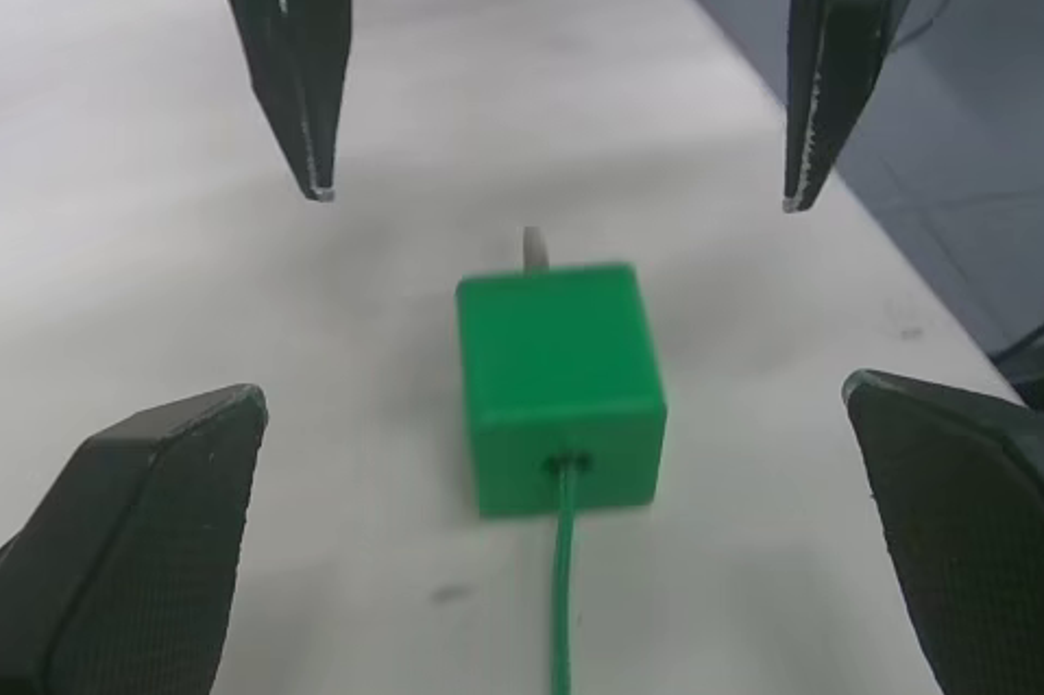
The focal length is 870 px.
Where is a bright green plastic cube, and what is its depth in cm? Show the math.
Location: (563, 386)
Edge pixels: (465, 399), (658, 381)
Span in pixels = √((658 − 465)² + (399 − 381)²) = 194 px
Real span ≈ 2.8 cm
Distance = focal length × real span / span in pixels = 870 × 2.8 / 194 = 12.6 cm
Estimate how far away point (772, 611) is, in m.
0.12
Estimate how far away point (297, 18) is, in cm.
12.9
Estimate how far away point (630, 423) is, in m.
0.12
